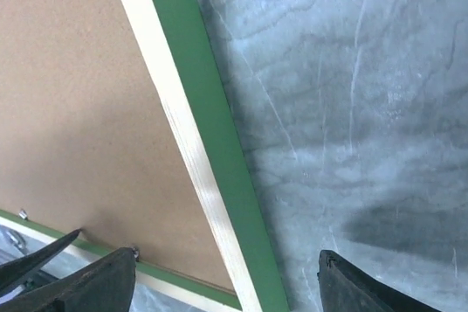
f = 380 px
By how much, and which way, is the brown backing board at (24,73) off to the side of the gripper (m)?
left 0.121

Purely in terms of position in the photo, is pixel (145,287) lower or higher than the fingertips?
lower

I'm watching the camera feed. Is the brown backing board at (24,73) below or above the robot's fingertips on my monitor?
above

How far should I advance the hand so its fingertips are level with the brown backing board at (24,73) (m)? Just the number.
0.119

